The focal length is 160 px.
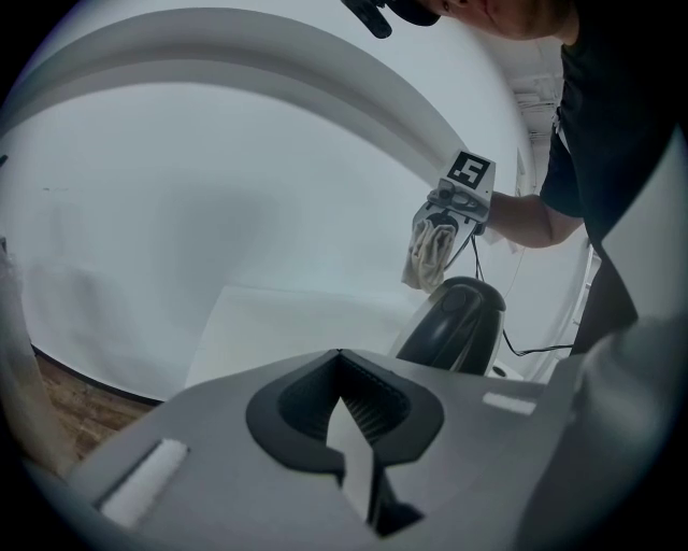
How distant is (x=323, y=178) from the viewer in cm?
41.5

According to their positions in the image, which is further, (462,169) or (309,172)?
(309,172)

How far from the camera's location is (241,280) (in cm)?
42.5

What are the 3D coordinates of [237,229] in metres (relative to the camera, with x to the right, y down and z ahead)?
(-0.274, -0.118, 0.375)

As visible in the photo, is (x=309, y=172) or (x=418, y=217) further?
(x=309, y=172)

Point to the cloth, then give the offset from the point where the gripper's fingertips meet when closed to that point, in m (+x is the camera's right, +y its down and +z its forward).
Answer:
[432,249], offset (0.110, -0.087, 0.083)

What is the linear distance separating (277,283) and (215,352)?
0.279m

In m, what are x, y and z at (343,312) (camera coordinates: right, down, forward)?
(0.006, 0.118, 0.498)

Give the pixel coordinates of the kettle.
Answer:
[457, 322]

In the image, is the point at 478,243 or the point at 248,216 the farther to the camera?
the point at 478,243

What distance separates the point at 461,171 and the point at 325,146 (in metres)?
0.361

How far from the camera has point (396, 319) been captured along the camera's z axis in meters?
0.549

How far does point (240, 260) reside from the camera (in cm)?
40.6

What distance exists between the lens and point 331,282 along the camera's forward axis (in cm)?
54.8

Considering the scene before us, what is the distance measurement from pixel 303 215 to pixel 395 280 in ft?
1.479

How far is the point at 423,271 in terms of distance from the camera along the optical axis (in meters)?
0.200

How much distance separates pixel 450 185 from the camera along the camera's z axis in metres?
0.203

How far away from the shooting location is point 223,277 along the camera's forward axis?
39.9 cm

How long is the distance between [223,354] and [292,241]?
32.9 cm
